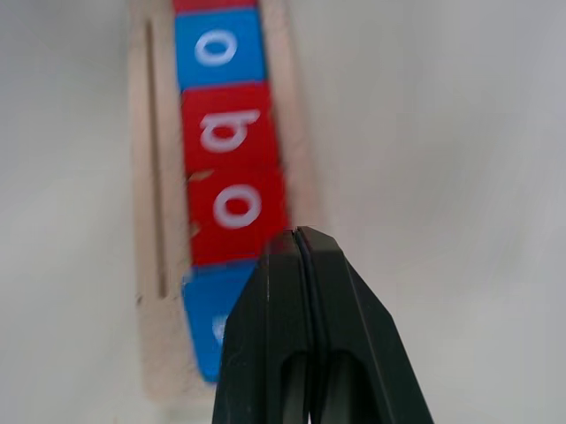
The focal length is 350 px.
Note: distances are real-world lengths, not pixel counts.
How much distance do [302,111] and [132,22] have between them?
2.79 inches

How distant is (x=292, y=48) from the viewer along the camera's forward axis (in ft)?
0.48

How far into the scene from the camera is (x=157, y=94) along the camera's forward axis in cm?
12.1

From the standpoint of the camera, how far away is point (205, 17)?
0.12 metres

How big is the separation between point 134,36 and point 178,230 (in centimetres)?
7.5

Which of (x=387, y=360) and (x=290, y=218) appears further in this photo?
(x=290, y=218)

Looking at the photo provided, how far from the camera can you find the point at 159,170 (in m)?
0.12

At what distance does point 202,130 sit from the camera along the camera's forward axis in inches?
4.57

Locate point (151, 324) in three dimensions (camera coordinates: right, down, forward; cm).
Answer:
(-3.8, 3.4, 10.6)

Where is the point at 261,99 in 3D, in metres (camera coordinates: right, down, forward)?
(-0.006, -0.037, 0.115)

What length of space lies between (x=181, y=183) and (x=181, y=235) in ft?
0.06

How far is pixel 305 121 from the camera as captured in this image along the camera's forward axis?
0.14m

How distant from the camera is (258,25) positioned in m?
0.13

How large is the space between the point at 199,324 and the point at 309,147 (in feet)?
0.24

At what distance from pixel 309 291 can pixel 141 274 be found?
0.07 metres

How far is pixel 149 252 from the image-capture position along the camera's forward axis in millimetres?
110

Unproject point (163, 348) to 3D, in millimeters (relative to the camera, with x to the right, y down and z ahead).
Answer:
(-34, 41, 103)

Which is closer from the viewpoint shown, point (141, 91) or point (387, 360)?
point (387, 360)

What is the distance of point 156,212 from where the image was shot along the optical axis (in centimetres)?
11.3

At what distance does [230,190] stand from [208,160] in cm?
1.3
